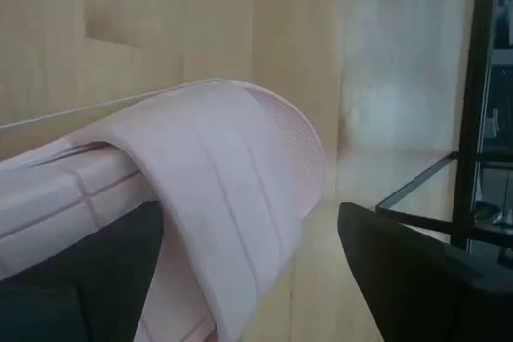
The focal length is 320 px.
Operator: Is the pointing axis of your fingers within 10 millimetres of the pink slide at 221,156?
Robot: No
